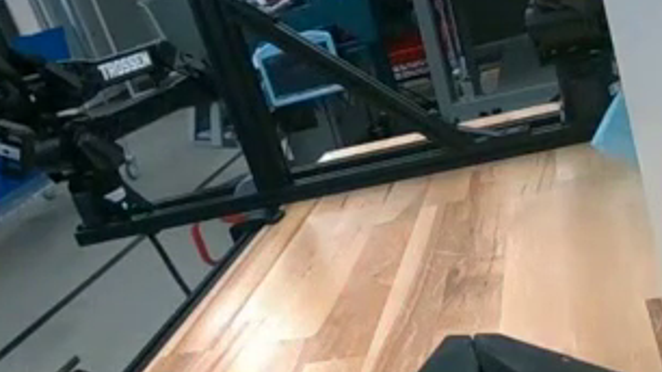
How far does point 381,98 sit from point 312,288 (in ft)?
0.851

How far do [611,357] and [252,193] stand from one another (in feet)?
1.743

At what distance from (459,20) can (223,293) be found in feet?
7.953

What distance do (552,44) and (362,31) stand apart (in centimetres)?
198.8

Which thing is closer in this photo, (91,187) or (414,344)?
(414,344)

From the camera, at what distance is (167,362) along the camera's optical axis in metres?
0.534

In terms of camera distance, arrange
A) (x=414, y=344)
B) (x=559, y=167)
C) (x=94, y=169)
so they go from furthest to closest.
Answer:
(x=94, y=169) > (x=559, y=167) > (x=414, y=344)

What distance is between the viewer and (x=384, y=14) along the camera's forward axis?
2.825 metres

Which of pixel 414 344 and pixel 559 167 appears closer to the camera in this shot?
pixel 414 344

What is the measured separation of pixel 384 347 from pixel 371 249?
0.169m

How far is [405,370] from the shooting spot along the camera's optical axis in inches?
16.64

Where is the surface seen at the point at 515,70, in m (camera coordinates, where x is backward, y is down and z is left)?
(-3.037, -0.502, -0.811)

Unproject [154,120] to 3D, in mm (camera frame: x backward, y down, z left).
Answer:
(-953, -84, 227)

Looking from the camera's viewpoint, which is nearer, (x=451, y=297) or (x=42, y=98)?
(x=451, y=297)

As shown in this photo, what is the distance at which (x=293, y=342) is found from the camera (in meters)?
0.501

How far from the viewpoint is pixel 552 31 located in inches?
26.76

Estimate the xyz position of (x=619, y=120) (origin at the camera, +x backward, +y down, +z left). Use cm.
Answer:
(-59.6, -5.8, -25.3)

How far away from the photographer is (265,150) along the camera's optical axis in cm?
81.3

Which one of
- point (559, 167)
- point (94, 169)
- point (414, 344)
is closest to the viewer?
point (414, 344)

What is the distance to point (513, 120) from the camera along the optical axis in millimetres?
809

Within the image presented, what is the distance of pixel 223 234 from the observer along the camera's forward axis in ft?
2.858

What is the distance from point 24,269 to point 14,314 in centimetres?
67.0

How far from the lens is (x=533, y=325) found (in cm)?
42.4
